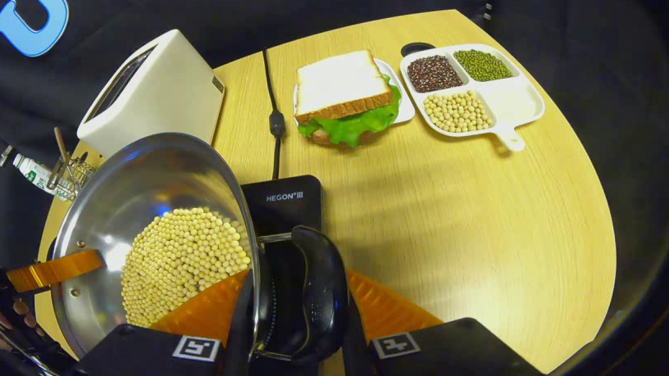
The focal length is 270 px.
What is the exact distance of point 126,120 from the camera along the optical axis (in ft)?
0.68

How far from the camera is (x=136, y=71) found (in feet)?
0.76

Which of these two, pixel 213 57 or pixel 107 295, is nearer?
pixel 107 295

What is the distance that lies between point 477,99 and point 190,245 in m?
0.33

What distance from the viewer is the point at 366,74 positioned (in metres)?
0.26

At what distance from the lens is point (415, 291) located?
0.19 m

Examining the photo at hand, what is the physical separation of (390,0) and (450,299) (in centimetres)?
66.5

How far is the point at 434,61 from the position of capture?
27.9 cm

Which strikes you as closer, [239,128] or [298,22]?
[239,128]

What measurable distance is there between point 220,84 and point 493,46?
1.483ft

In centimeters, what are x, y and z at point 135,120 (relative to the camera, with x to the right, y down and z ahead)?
(-21.2, -7.8, 21.4)

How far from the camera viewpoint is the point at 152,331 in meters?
0.06

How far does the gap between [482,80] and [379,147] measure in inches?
6.21

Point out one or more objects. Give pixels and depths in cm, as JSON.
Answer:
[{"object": "induction cooktop", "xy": [283, 206], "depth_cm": 21.1}]

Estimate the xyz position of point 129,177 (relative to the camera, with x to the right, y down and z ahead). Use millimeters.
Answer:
(-203, -6, 206)

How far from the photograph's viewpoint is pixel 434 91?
26.0 centimetres

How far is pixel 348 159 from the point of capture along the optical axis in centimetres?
27.1

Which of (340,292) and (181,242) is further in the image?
(181,242)
